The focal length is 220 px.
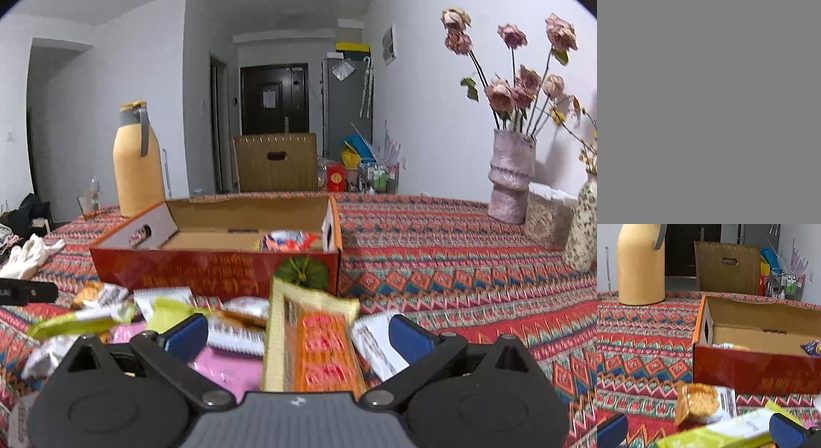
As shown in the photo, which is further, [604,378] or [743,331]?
[743,331]

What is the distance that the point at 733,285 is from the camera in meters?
1.239

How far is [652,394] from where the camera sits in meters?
0.272

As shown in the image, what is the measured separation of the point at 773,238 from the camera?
111.29 inches

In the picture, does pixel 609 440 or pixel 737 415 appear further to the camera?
pixel 737 415

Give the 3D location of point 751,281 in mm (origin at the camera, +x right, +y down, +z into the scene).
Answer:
(250, -321, 1258)

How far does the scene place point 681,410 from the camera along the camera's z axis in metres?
0.231

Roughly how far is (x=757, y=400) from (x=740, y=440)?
102 mm

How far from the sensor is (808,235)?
6.208 ft

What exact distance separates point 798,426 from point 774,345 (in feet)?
1.097

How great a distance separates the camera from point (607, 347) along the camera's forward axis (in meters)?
0.376

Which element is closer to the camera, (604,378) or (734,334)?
(604,378)

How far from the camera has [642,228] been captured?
519mm

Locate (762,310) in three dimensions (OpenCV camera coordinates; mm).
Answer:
(115, -56, 467)

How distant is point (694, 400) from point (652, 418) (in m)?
0.054

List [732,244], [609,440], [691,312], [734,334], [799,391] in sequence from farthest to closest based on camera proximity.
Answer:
[732,244] → [691,312] → [734,334] → [799,391] → [609,440]

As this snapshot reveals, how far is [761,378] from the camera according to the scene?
272 mm

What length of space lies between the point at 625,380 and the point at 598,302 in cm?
42.8

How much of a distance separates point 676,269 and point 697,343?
188.24 inches

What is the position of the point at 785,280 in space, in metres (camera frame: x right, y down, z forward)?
(0.730, -0.542, 1.992)

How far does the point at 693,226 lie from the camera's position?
14.328 feet

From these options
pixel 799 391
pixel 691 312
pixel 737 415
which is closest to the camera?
pixel 737 415

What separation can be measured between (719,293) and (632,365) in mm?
449
